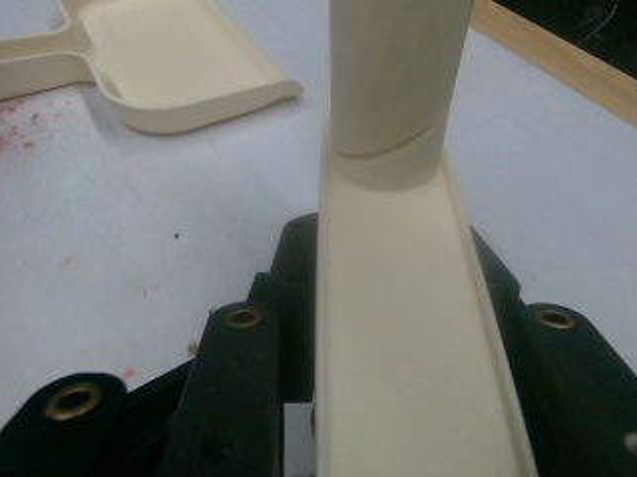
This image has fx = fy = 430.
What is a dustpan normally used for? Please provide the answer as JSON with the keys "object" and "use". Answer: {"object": "dustpan", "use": "collecting swept-up dust and debris"}
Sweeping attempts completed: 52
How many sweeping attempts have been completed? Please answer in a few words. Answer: 52 sweeping attempts
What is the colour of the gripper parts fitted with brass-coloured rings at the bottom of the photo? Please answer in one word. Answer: Black
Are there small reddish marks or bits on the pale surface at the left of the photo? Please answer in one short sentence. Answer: Yes, there are small reddish marks or bits on the surface at the left.
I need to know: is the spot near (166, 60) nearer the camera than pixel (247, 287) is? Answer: no
